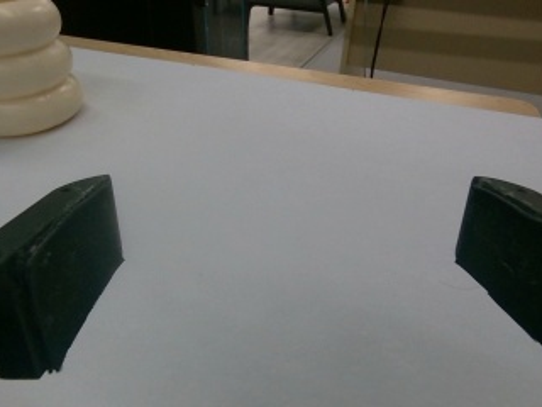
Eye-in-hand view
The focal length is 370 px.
How far away does the cream ringed holder near (4, 65) sit from the point where this was shot? Give it in metres. Format: JSON Answer: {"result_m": 0.272}
How far away does the surface at (85, 262) sit from the point where this was shot? Give it in metres. Format: JSON Answer: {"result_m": 0.078}
For the surface at (263, 33) and the surface at (344, 289), how much farther from the camera is the first? Give it in metres. Format: JSON Answer: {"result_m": 2.861}
Check whether the distance from the camera to the surface at (326, 278) is below 0.38 meters. Format: JSON Answer: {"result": true}
Seen from the camera, which is farther off, the surface at (373, 75) or the surface at (215, 255)? Format: JSON Answer: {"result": "surface at (373, 75)"}
